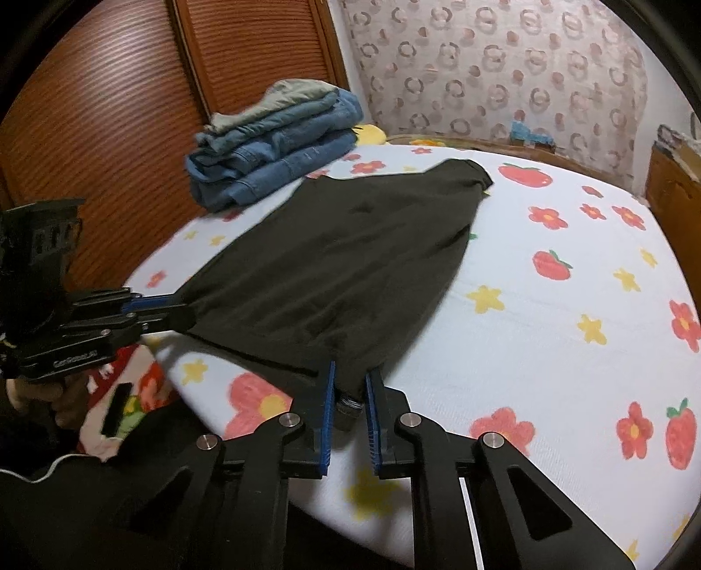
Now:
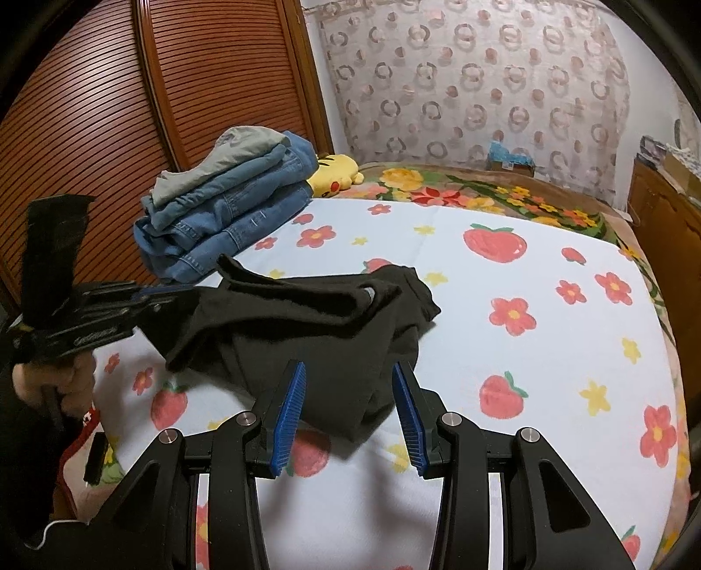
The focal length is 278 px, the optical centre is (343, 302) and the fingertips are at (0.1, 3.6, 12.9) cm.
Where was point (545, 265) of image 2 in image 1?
[569, 193]
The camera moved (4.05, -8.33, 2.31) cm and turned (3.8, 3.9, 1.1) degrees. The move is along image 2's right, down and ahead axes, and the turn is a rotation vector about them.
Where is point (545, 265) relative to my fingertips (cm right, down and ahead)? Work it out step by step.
In image 1: (569, 193)
Lens distortion: too large to triangulate
Depth by eye ≈ 24.2 cm
Right of the camera ≈ 22.0 cm
Down from the camera ≈ -4.1 cm
Offset = (right, down, depth) - fingertips = (22.0, -4.1, 24.2) - (0.1, 3.6, 12.9) = (21.9, -7.7, 11.3) cm
Between the fingers? no
